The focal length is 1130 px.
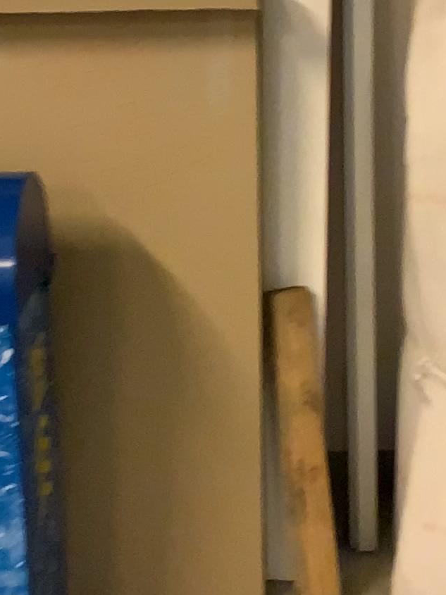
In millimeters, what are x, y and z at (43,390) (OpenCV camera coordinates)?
(-397, 205, 2501)

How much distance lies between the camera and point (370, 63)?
2.76 metres

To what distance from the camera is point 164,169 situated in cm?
237

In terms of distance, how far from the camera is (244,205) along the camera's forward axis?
2413 millimetres

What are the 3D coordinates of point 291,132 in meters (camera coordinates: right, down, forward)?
(0.15, -0.37, 2.48)

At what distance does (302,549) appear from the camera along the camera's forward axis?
2.58m

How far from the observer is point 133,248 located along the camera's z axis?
7.94 feet

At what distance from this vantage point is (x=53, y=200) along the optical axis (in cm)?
241

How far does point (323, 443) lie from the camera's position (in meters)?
2.97

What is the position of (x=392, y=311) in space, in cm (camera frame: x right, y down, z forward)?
(45, 4, 300)

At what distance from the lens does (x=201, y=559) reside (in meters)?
2.59

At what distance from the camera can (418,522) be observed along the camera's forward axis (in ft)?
8.25
